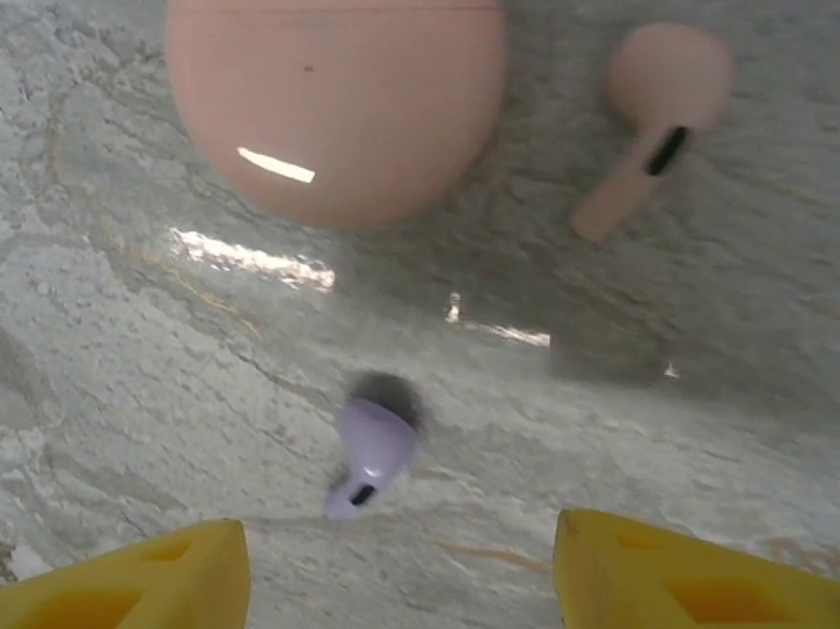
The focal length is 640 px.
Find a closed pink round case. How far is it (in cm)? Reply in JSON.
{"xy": [335, 59], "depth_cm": 8.5}
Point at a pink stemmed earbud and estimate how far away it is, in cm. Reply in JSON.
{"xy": [656, 121], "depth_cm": 8.7}
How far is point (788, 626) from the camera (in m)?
0.060
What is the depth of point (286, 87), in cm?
8.8
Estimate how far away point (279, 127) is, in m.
0.091
